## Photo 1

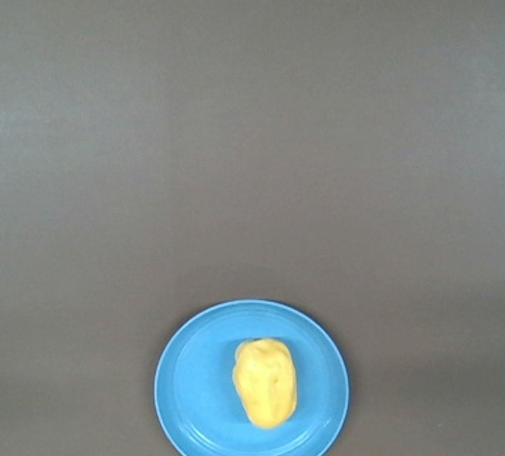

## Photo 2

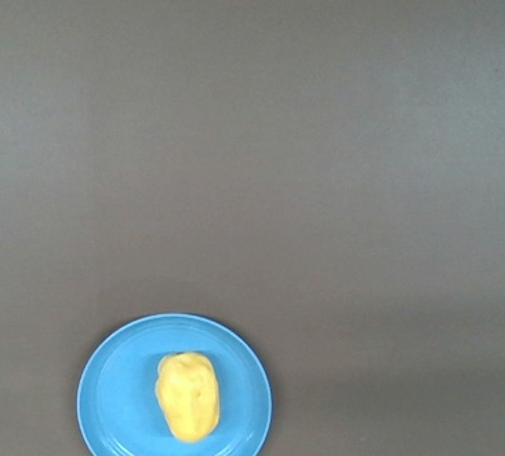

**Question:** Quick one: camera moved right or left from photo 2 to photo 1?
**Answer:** left

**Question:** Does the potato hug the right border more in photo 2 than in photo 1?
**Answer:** no

